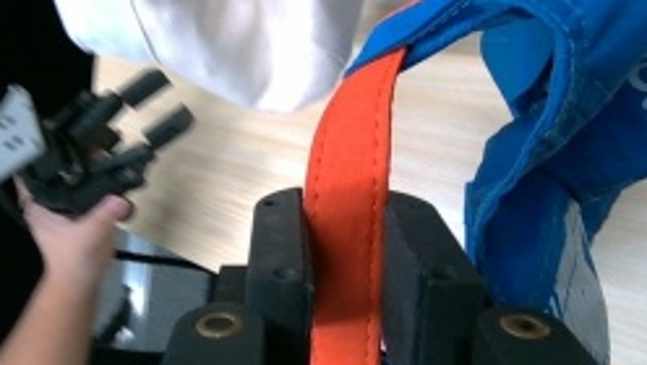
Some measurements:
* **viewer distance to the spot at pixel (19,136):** 40.4 centimeters.
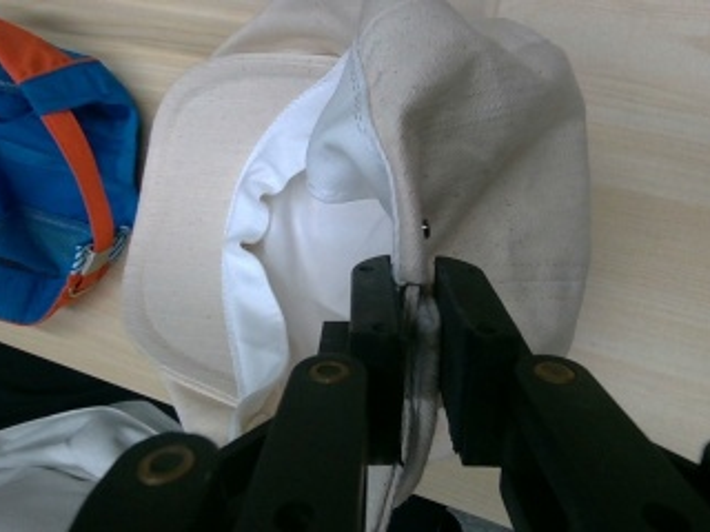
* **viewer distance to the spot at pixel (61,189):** 29.4 centimeters.
